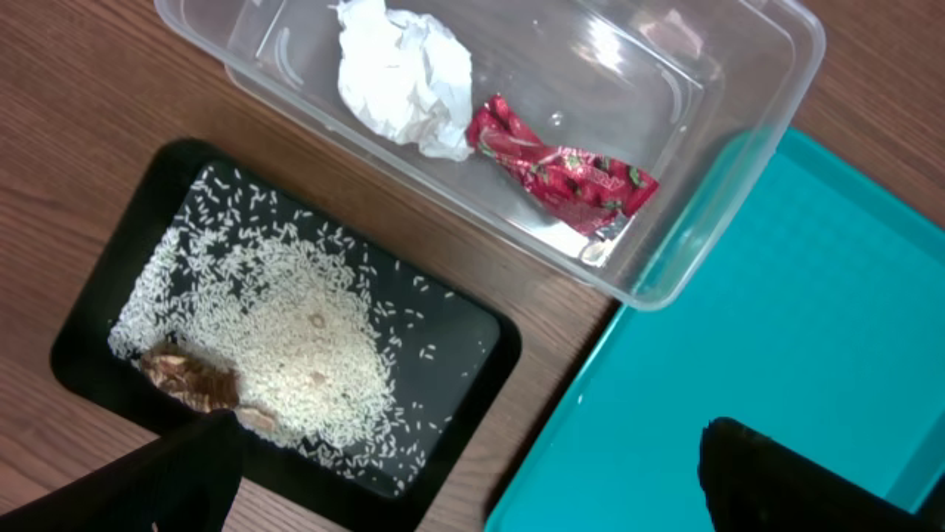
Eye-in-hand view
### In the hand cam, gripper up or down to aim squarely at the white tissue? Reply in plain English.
As shown by the wrist cam, the gripper reaches the white tissue in aim by moving up.

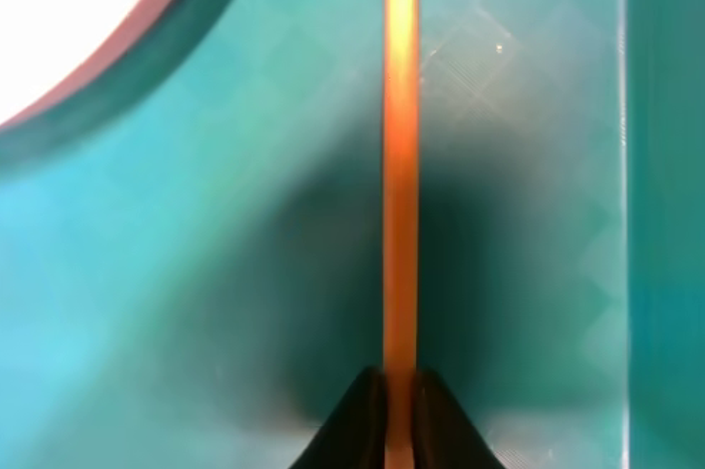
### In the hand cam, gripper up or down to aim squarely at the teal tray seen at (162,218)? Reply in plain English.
As shown by the wrist cam, the gripper reaches the teal tray in aim by moving up.

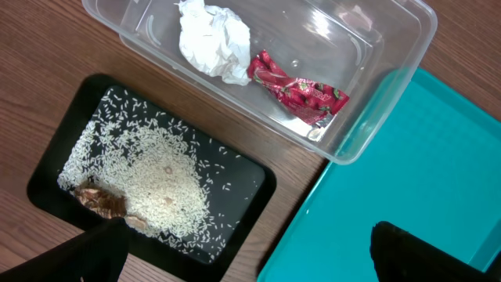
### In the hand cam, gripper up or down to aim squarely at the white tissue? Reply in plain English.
As shown by the wrist cam, the gripper reaches the white tissue in aim by moving up.

